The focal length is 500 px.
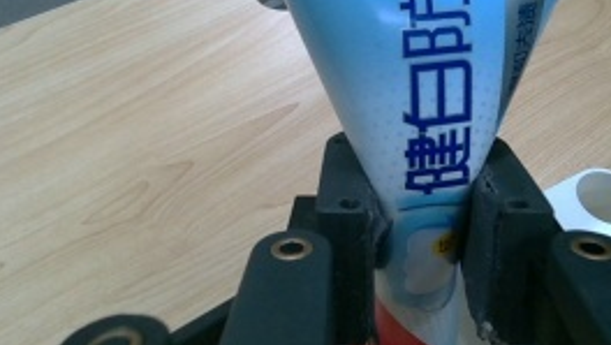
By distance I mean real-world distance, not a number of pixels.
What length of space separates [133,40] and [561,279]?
13.53 inches

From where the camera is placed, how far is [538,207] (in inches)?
2.94

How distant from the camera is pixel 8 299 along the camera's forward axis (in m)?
0.25

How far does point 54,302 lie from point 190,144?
103 millimetres

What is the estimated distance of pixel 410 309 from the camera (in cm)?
9.6

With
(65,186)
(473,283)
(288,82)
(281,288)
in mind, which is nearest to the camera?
(281,288)

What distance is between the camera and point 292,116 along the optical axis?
0.30 meters

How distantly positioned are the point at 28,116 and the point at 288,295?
30.5cm

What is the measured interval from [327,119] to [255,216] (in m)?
0.08

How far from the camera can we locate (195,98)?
1.047ft

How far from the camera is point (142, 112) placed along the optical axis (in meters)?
0.31

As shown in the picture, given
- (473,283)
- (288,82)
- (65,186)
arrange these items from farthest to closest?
(288,82)
(65,186)
(473,283)

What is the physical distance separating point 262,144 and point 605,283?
0.24 meters

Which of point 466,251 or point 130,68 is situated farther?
point 130,68

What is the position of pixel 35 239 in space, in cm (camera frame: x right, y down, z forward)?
(-13.2, 3.3, 26.7)

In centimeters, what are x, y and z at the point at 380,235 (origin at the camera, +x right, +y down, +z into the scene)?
(1.4, 1.1, 8.9)

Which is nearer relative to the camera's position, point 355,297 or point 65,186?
point 355,297

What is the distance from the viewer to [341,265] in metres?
0.08

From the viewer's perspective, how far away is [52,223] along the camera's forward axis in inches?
10.72

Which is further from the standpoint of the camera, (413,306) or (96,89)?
(96,89)

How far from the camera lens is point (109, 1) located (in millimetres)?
384

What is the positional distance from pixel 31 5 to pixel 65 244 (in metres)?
1.36

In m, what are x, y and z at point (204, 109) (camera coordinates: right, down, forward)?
(-0.060, -0.038, 0.313)
